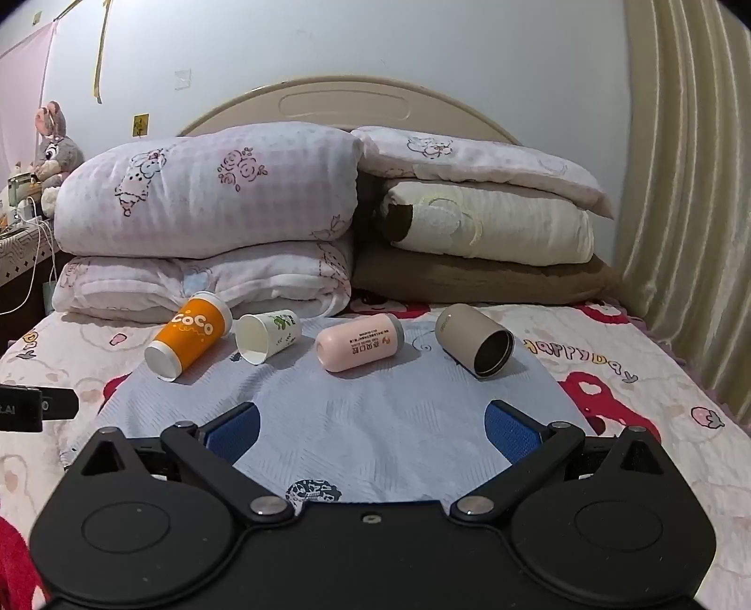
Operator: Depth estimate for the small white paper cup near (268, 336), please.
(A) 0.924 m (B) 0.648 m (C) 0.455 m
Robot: C
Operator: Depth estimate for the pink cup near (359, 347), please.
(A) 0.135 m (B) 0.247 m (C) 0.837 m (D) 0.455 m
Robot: D
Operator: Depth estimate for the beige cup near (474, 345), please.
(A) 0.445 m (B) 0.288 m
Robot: A
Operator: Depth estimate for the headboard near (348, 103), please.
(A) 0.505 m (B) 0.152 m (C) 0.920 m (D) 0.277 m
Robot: C
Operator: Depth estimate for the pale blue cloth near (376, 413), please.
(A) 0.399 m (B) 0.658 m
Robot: A
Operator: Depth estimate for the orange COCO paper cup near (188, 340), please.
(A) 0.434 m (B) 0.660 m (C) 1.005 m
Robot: A
